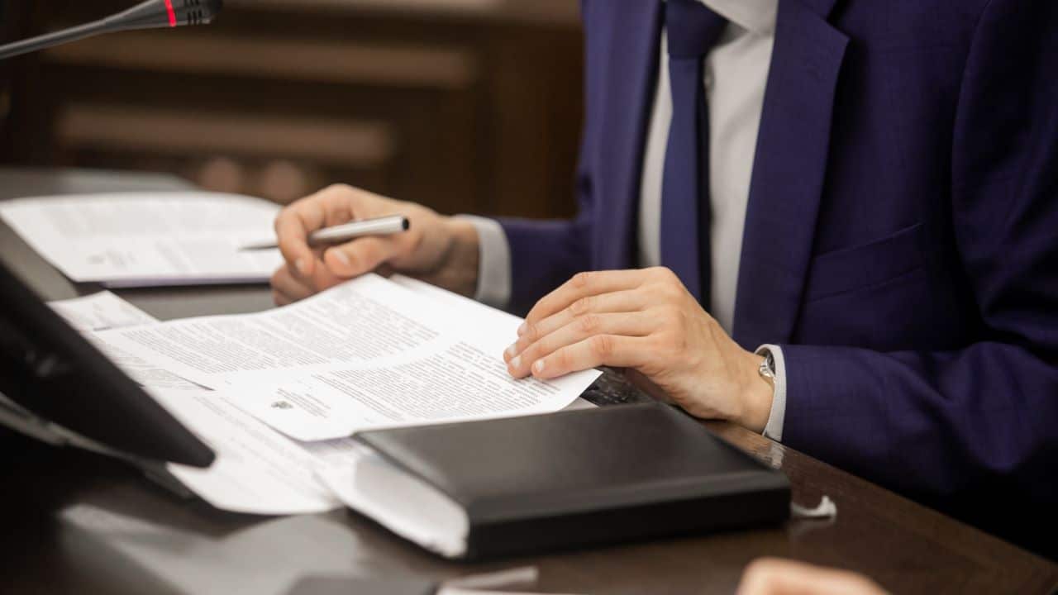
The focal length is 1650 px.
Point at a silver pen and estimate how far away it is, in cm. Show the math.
Position in the image: (347, 232)
Endpoints: (239, 249), (408, 221)
Apparent span = sqrt((408 - 239)**2 + (249 - 221)**2) = 171 px
Actual span ~ 12.6 cm
Distance from the camera = focal length * actual span / apparent span = 1650 * 12.6 / 171 = 121.6 cm
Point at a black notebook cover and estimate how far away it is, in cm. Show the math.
Position in the image: (588, 477)
Endpoints: (357, 435), (788, 489)
Apparent span = sqrt((788 - 357)**2 + (489 - 435)**2) = 434 px
Actual span ~ 21.0 cm
Distance from the camera = focal length * actual span / apparent span = 1650 * 21.0 / 434 = 79.8 cm
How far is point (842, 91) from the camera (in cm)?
112.1
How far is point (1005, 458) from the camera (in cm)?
98.3
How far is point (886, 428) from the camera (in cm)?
98.9
